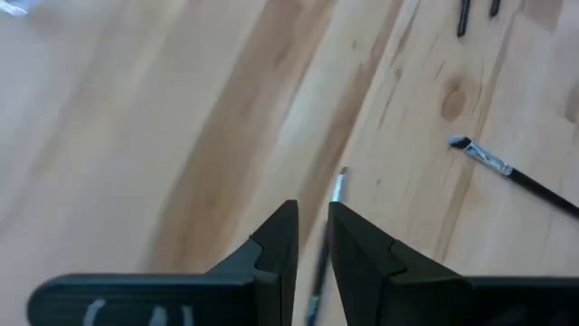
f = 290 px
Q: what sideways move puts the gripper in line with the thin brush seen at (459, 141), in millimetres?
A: Looks like 111 millimetres right.
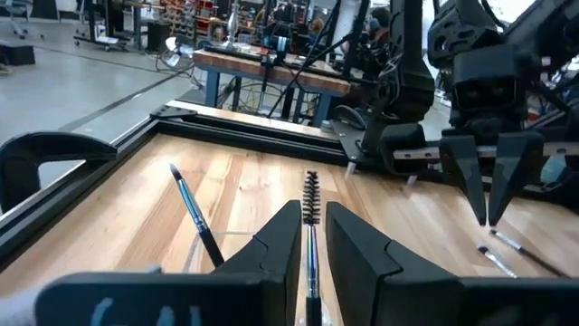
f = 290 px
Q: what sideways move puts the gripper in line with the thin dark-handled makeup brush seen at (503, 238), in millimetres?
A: Looks like 266 millimetres right.
